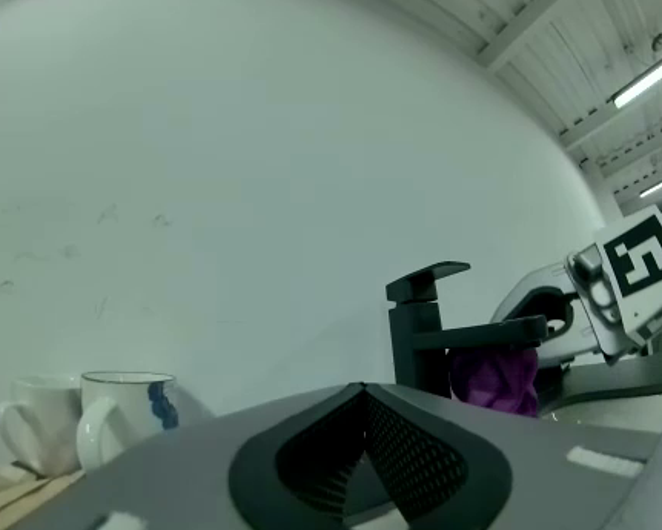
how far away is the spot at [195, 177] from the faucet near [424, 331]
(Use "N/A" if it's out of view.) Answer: About 12.3 inches.
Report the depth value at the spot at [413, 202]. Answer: About 14.7 inches.
